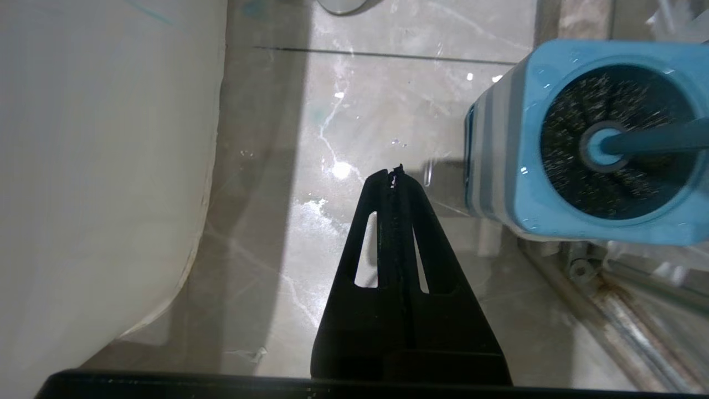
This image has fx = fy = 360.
* **depth to the holder located at (509, 167):** 21 cm.
* **deeper of the point at (112, 78) and the point at (286, 117):** The point at (286, 117).
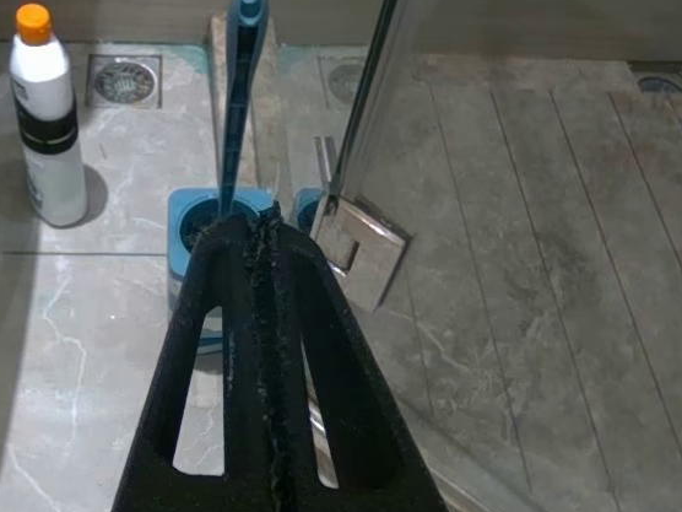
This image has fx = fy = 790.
* **depth to the point at (613, 334):** 51 cm.
* **deeper of the cleaner located at (47, 128) and the point at (3, 69):** The point at (3, 69).
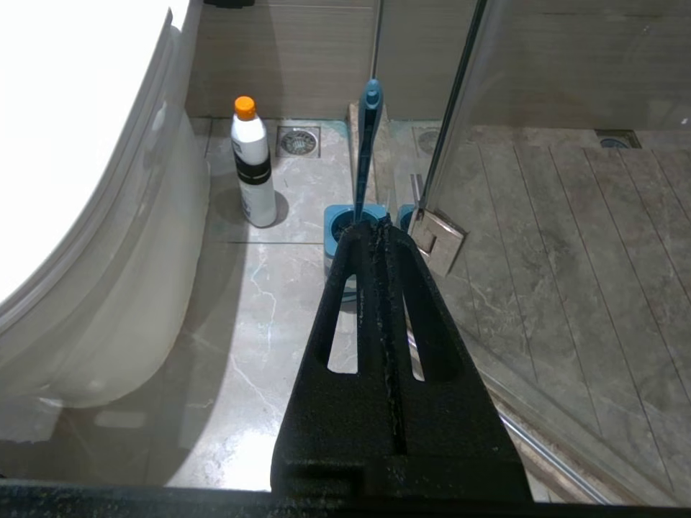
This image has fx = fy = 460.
* **depth to the cleaner located at (251, 166):** 79 cm.
* **deeper of the point at (227, 369) and the point at (100, 262):** The point at (227, 369).
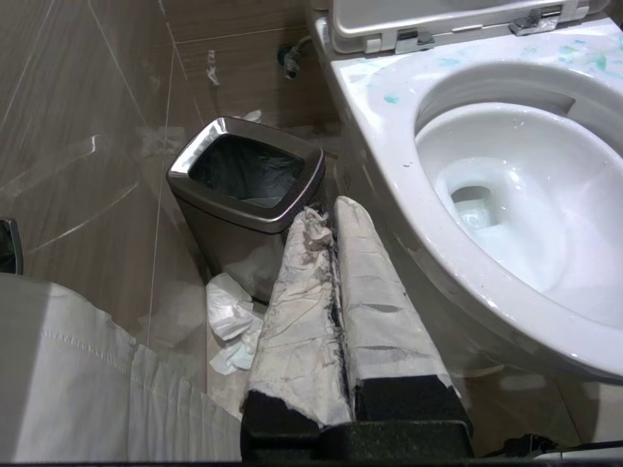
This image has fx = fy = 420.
* **depth to the square waste bin located at (246, 189):** 83 cm.
